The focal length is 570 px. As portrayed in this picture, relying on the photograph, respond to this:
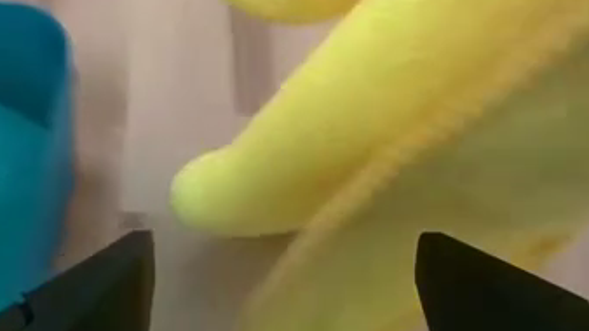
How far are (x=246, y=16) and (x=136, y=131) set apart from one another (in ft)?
0.253

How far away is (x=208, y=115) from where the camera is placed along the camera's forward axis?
23.2 centimetres

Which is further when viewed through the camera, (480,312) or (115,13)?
(115,13)

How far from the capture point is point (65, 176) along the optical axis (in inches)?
7.67

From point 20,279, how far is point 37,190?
29 millimetres

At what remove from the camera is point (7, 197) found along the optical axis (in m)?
0.170

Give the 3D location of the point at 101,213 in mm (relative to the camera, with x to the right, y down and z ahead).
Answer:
(-73, 18, 206)

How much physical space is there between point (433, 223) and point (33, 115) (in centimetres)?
13.5

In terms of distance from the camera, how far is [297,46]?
256 millimetres

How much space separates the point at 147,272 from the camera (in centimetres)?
9.6

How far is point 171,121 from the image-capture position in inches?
8.97

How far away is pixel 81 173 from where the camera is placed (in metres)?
0.211

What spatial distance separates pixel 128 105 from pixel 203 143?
35mm

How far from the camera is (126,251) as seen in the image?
0.302 ft

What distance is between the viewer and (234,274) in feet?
0.680

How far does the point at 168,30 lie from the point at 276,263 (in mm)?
114

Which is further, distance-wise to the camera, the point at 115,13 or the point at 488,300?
the point at 115,13

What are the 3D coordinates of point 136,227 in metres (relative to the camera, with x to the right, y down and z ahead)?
(-0.059, 0.023, 0.207)

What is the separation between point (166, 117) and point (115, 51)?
39 millimetres

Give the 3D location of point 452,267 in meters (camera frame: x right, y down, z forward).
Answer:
(0.025, 0.017, 0.095)
